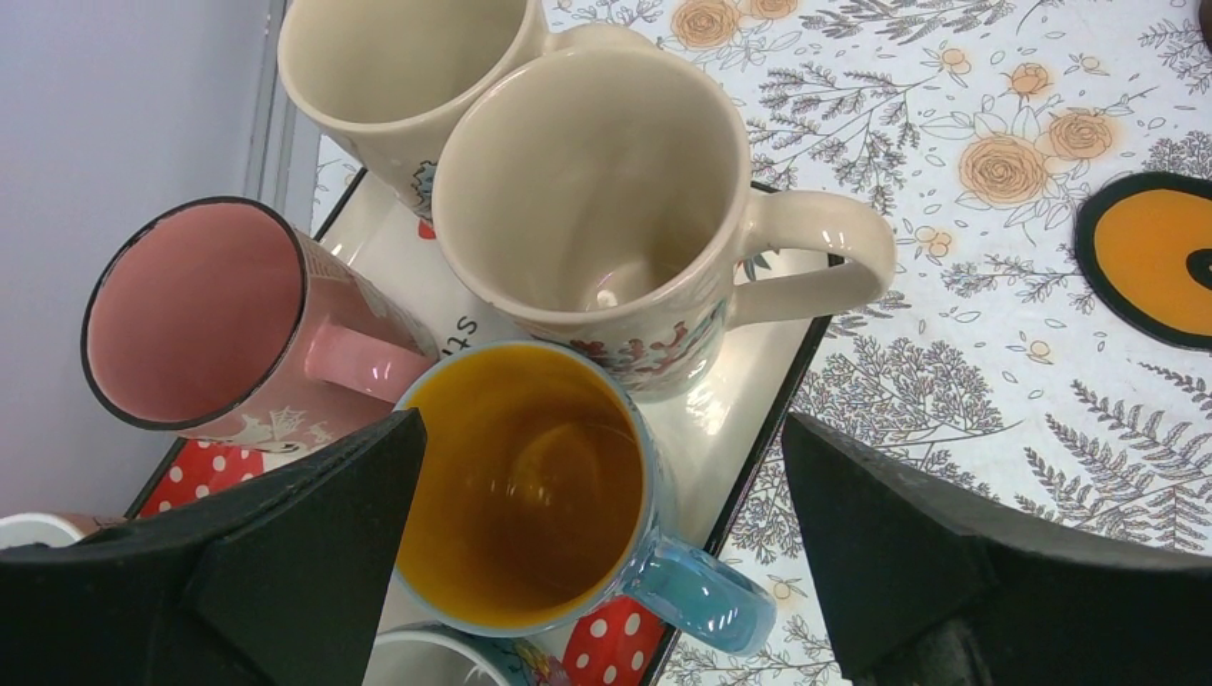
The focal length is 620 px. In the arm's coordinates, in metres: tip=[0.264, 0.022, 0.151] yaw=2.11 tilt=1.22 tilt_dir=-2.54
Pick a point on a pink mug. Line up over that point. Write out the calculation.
Pink mug: at (250, 350)
Spot straight below the gripper: (658, 492)
Offset right in the picture: about -0.163 m
Offset up in the picture: about 0.053 m
Picture right, in the arm's axes = (cos(yaw), sin(yaw)) = (cos(2.11), sin(2.11)) = (-0.513, 0.858)
Picture up, in the arm's axes = (-sin(yaw), cos(yaw)) = (-0.858, -0.513)
Move = offset right * picture right + offset up * picture up = -0.163 * (-0.513, 0.858) + 0.053 * (-0.858, -0.513) = (0.038, -0.167) m
Target = tip + move = (0.264, 0.022) + (0.038, -0.167) = (0.302, -0.145) m
Length of the move = sqrt(0.038^2 + (-0.167)^2) = 0.171 m
Lined up to begin with (within 0.02 m)? 0.171 >= 0.02, so no
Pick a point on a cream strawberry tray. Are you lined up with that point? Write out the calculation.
Cream strawberry tray: at (718, 422)
Spot straight below the gripper: (658, 492)
Offset right in the picture: about 0.029 m
Offset up in the picture: about 0.031 m
Picture right, in the arm's axes = (cos(yaw), sin(yaw)) = (cos(2.11), sin(2.11)) = (-0.513, 0.858)
Picture up, in the arm's axes = (-sin(yaw), cos(yaw)) = (-0.858, -0.513)
Move = offset right * picture right + offset up * picture up = 0.029 * (-0.513, 0.858) + 0.031 * (-0.858, -0.513) = (-0.041, 0.009) m
Target = tip + move = (0.264, 0.022) + (-0.041, 0.009) = (0.223, 0.031) m
Length of the move = sqrt((-0.041)^2 + 0.009^2) = 0.042 m
Lined up (within 0.02 m)? 0.042 >= 0.02, so no
